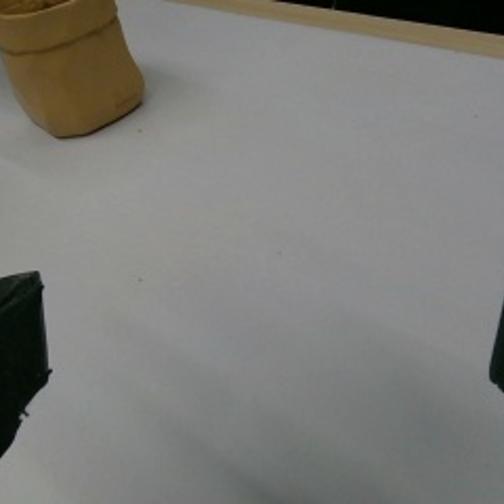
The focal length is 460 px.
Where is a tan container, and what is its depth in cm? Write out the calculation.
Pixel: (72, 70)
Opposite edges: (10, 79), (121, 29)
Apparent span = √((121 − 10)² + (79 − 29)²) = 122 px
Physical span ≈ 7.4 cm
Distance = focal length × physical span / apparent span = 460 × 7.4 / 122 = 27.9 cm
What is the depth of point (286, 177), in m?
0.248
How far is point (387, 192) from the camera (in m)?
0.232
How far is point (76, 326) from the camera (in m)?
0.193
